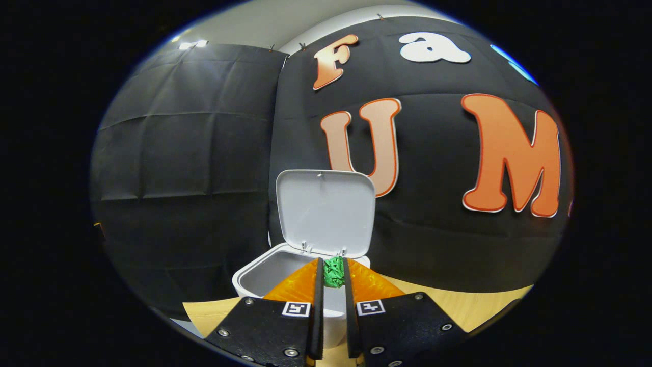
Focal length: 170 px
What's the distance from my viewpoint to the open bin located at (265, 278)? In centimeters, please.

26.1cm

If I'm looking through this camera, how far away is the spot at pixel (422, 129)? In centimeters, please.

31.4cm

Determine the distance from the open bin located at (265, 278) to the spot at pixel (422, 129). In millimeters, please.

505mm

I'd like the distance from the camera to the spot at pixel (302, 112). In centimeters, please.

59.1cm

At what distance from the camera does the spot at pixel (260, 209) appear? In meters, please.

0.676m

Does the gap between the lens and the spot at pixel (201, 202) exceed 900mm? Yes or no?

no

